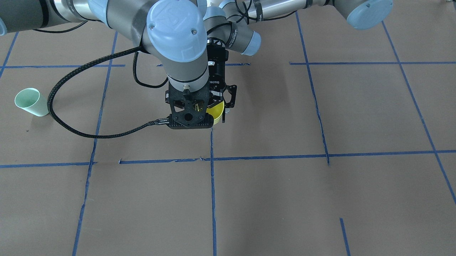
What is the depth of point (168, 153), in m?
0.840
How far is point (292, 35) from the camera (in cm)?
107.7
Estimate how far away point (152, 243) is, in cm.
72.4
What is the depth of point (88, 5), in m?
0.367
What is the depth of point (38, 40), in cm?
101.1
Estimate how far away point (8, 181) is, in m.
0.778
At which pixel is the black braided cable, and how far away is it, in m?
(160, 121), 0.446 m
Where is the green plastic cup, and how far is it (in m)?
(32, 101), 0.822 m
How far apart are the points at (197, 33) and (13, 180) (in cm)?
83.9
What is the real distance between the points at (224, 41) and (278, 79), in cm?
35.5
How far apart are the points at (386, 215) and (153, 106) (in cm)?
86.4
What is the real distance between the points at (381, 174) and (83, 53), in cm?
120.6
